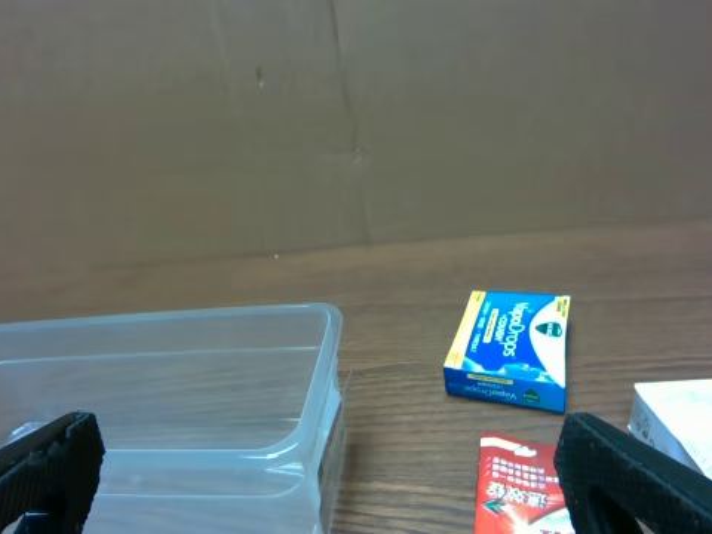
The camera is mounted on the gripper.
Input: Would shoving the red packet at (519, 506) rightward bring it closer to the middle of the picture?
Output: no
Input: If this image were split down the middle into two tiles, which tile would lack the part of the container at (205, 384), left or right?
Output: right
Input: Swinging the camera to the right, is the red packet at (519, 506) lost from view earlier or later than the middle of the current shot?
Output: later
Input: Which way should a virtual pan shift the view, right or left, so that the container at (205, 384) drifts toward the centre?
Output: left
